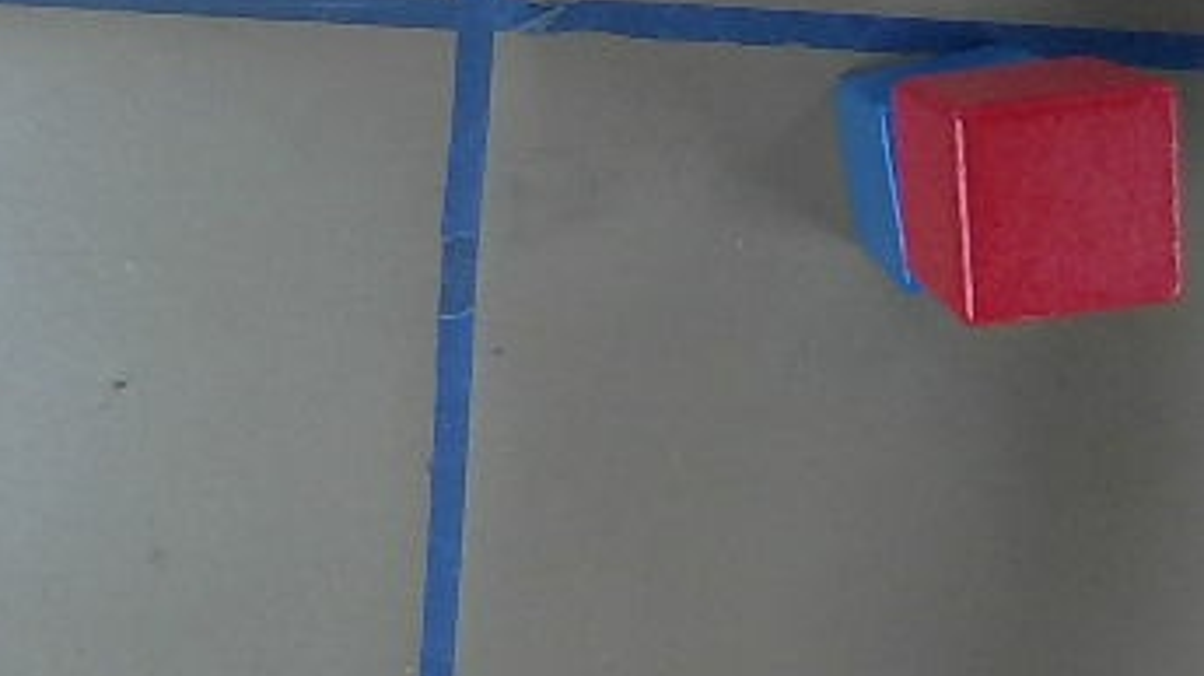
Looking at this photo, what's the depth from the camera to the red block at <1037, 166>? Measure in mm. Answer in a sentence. The range from the camera to the red block at <1037, 166> is 349 mm.
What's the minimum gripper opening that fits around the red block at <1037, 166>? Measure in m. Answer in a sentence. The true width of the red block at <1037, 166> is 0.059 m.
